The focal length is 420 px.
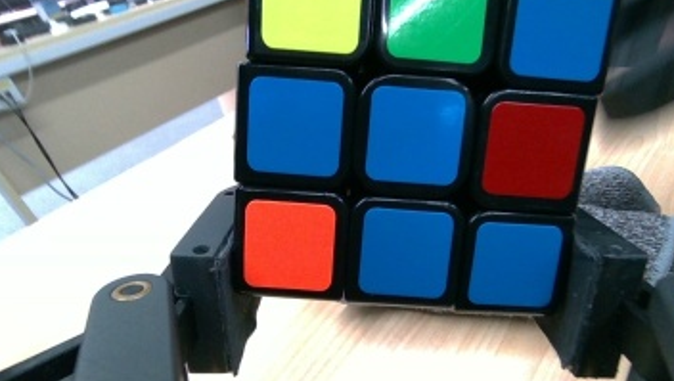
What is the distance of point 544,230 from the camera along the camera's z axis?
7.7cm

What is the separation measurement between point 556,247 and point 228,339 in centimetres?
6.4

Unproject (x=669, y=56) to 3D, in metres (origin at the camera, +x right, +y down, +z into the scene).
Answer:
(0.098, -0.040, 0.122)

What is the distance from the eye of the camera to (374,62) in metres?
0.076

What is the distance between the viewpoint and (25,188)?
1.324m

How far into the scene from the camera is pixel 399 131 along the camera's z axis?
75mm

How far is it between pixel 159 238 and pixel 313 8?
1.092ft

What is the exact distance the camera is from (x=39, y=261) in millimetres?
373

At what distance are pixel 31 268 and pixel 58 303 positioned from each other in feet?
0.254

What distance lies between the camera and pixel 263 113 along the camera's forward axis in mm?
76

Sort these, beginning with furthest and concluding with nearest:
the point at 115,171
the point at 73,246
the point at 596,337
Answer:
the point at 115,171 > the point at 73,246 > the point at 596,337

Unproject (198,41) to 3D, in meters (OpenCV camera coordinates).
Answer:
(-0.547, -0.587, 1.659)

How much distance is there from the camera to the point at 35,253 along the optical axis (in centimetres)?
38.7

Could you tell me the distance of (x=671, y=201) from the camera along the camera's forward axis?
0.265m

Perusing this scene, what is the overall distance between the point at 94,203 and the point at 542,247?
474 millimetres

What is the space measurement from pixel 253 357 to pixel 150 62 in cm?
154.9

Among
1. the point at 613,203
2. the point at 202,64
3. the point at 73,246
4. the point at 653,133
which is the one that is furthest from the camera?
the point at 202,64

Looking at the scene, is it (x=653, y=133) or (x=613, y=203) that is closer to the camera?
(x=613, y=203)

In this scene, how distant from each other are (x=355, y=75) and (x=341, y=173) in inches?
0.72

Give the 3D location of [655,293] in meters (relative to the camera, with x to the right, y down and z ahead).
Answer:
(0.053, 0.017, 0.067)

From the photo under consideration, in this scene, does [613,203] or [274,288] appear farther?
[613,203]

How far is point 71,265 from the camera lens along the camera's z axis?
357 millimetres
